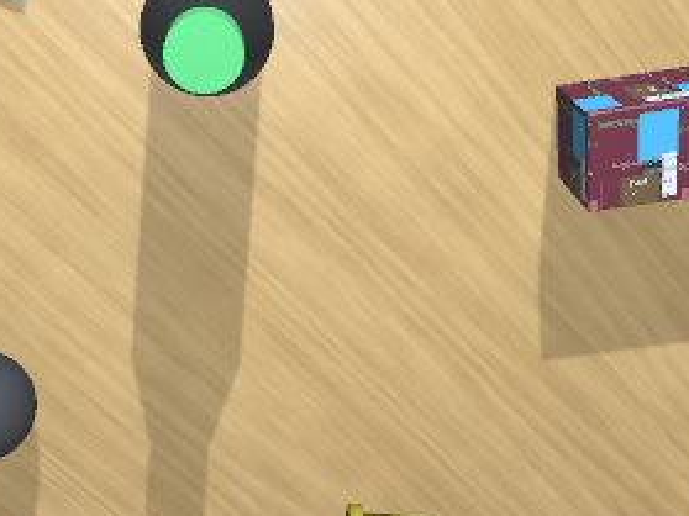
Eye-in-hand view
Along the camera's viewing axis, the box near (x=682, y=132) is 472 mm out.
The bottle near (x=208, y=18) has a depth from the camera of 346 mm.
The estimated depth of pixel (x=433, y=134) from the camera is 513 mm.
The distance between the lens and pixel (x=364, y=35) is 486 mm.
